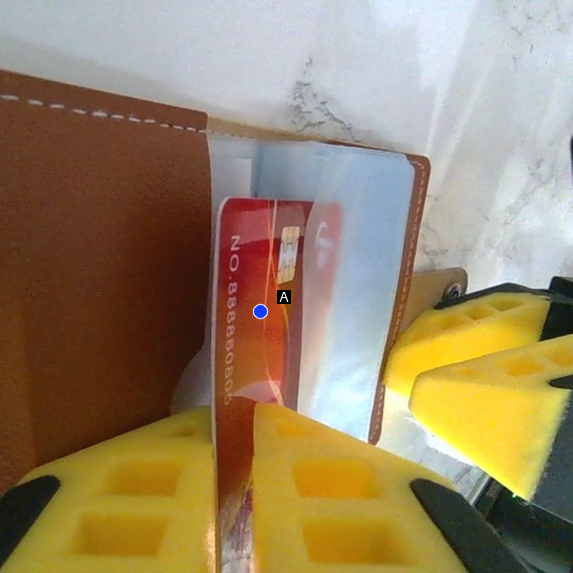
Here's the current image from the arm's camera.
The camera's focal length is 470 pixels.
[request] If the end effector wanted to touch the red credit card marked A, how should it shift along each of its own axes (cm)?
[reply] 0.5 right, 2.6 up, 0.4 forward
